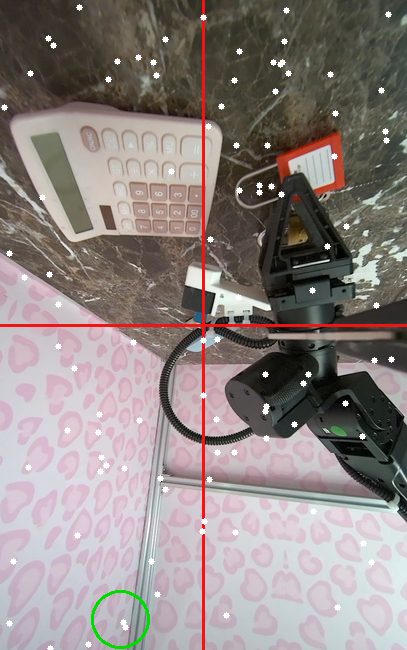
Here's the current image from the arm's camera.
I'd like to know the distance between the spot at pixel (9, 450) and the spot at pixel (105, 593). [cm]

approximately 49.9 cm

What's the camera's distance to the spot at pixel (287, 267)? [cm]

approximately 20.9 cm

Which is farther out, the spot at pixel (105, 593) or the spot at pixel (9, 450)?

the spot at pixel (105, 593)

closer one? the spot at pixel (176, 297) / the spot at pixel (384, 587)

the spot at pixel (176, 297)

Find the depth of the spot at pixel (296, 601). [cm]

approximately 63.0 cm

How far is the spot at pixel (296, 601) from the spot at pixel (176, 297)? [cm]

approximately 85.4 cm

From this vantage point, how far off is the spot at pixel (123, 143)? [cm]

approximately 20.6 cm

